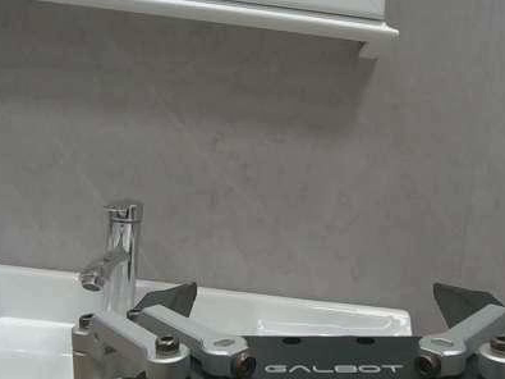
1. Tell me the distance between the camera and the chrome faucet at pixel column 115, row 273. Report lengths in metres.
0.648
